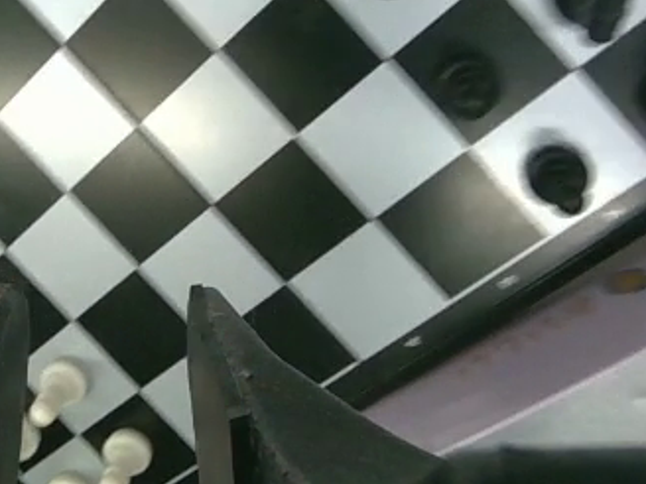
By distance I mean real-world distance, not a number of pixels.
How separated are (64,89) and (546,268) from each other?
0.467ft

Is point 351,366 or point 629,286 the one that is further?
point 351,366

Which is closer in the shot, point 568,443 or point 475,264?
point 475,264

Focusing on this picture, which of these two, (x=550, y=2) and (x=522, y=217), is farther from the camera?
(x=522, y=217)

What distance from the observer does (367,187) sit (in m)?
0.242

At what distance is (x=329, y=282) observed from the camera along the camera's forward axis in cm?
25.5

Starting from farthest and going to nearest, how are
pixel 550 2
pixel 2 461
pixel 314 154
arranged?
pixel 314 154 → pixel 550 2 → pixel 2 461

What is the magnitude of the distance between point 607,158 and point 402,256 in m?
0.057

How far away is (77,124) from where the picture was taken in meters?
0.243

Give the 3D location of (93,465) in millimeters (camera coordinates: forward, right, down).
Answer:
(292, -79, 78)

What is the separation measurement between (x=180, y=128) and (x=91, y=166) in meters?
0.031

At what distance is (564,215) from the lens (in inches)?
9.45

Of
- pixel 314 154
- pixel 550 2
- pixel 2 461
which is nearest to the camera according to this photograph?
pixel 2 461

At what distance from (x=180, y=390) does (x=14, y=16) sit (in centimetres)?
12.8

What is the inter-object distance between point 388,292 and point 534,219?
44 mm

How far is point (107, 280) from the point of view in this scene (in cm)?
26.2

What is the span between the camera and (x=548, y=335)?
0.246m

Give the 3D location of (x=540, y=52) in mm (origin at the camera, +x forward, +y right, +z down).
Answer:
(224, 52, -47)

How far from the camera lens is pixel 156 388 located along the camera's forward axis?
276 mm

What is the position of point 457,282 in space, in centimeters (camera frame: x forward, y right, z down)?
(25.1, 3.5, 1.1)

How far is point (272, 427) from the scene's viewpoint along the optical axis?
8.4 centimetres

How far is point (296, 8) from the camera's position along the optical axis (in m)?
0.224

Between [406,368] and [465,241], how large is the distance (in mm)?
44
